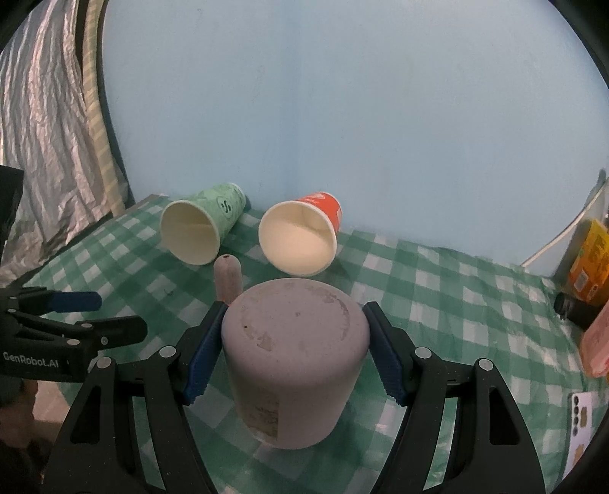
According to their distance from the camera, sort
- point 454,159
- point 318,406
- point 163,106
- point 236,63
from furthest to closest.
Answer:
1. point 163,106
2. point 236,63
3. point 454,159
4. point 318,406

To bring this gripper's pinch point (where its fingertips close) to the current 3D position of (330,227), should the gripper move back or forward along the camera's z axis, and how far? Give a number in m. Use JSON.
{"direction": "forward", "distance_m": 0.096}

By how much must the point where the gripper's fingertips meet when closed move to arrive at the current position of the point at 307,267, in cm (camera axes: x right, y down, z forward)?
(1.3, -1.4, 13.5)

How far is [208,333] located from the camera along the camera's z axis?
0.086 meters

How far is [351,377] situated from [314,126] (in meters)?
0.303

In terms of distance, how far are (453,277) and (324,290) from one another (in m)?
0.244

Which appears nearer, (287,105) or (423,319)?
(423,319)

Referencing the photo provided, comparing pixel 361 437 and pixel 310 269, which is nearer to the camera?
pixel 361 437

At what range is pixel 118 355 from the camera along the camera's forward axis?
0.164 metres

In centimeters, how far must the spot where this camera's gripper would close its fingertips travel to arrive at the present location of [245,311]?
4.3

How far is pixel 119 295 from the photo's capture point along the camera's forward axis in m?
0.228

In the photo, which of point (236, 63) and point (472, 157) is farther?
point (236, 63)

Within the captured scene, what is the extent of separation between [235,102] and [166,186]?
10.55 inches

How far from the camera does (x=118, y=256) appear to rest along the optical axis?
0.291 meters

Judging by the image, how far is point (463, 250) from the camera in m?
0.298

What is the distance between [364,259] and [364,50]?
27.5cm

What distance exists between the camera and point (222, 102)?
1.031 feet

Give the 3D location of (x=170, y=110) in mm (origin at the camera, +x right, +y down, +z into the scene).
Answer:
(-243, -267, 352)

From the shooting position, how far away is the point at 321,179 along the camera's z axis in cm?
33.3

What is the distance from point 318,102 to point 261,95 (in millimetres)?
86

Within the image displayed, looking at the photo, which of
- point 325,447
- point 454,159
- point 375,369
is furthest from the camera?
point 454,159

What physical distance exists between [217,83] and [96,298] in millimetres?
347

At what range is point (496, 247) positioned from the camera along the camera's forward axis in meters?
0.268

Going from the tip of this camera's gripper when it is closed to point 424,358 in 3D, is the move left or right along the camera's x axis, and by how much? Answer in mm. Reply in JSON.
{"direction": "right", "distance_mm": 45}

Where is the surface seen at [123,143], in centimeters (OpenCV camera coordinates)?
(-45.6, -27.5, 45.3)

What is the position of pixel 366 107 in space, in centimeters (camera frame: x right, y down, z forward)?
(9.1, -17.8, 25.2)

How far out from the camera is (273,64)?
25.6 cm
